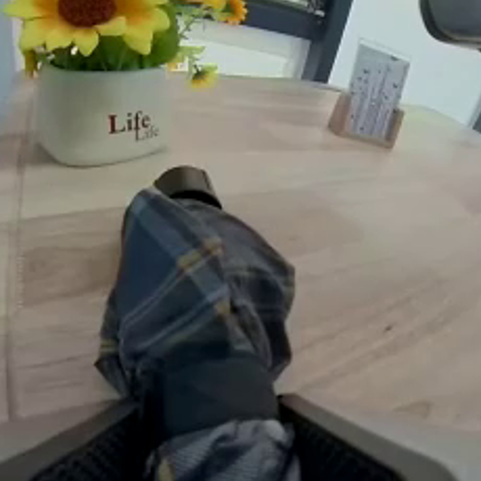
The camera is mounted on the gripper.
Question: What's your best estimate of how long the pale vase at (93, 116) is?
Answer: 110 mm

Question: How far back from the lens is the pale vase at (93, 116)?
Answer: 224 mm

